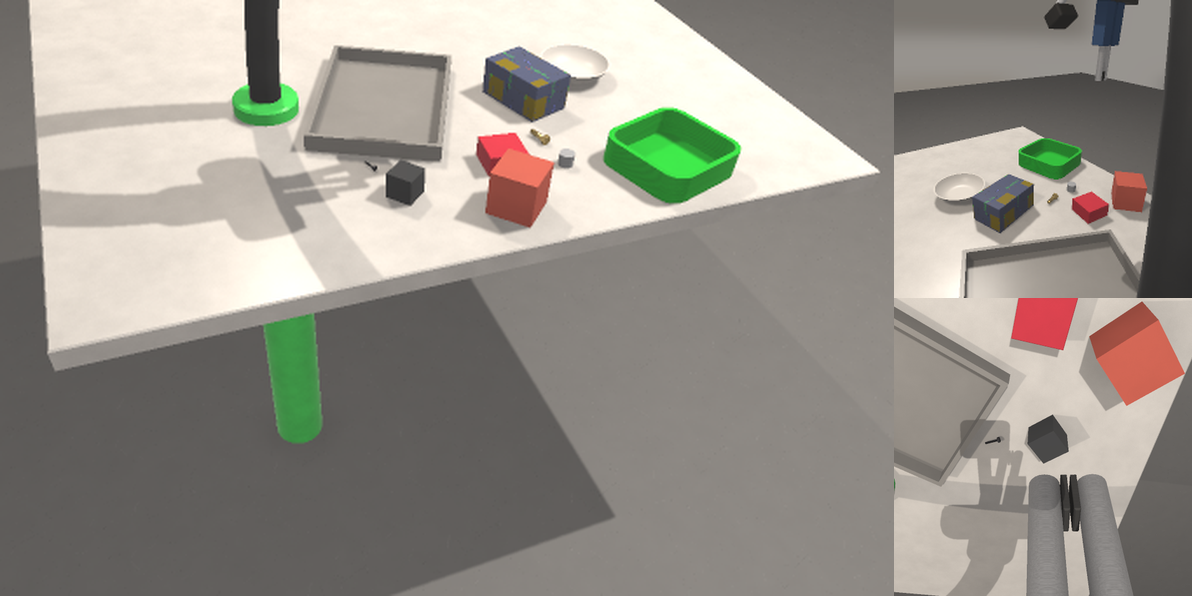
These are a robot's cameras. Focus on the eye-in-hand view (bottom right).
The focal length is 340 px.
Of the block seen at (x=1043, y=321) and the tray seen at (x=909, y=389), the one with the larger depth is the tray.
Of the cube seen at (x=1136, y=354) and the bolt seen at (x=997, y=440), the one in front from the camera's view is the cube.
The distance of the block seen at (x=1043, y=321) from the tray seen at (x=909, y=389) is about 18 cm.
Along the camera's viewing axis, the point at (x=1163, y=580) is 191 cm out.
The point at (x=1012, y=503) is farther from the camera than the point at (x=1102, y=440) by 7 cm.
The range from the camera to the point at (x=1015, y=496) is 50 cm.
